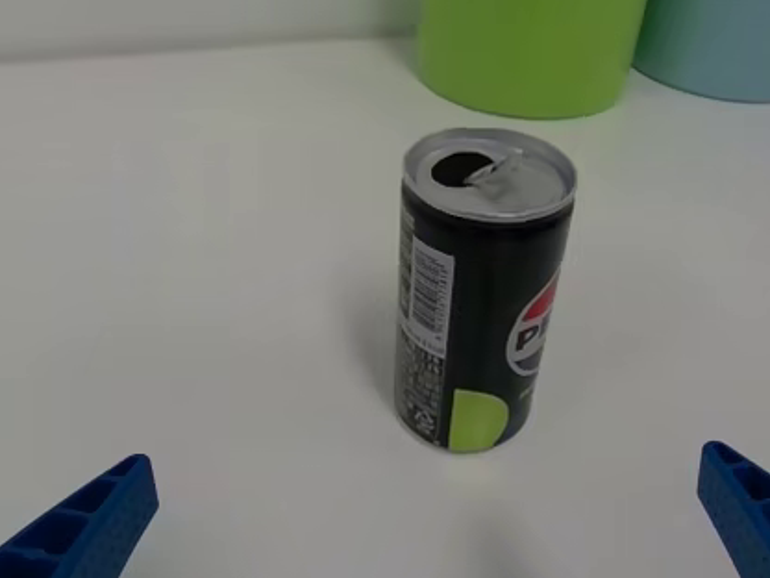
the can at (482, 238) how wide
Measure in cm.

4.8 cm or so.

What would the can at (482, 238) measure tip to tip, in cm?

I'd say 11.1 cm.

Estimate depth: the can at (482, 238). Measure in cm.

It's roughly 20.4 cm from the lens.

